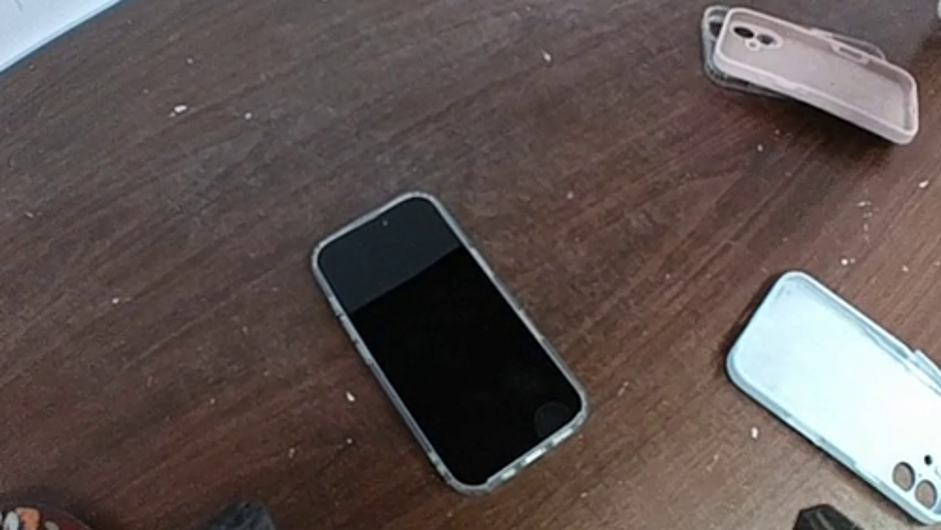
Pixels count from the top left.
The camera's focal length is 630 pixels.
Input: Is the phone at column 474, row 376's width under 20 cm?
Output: yes
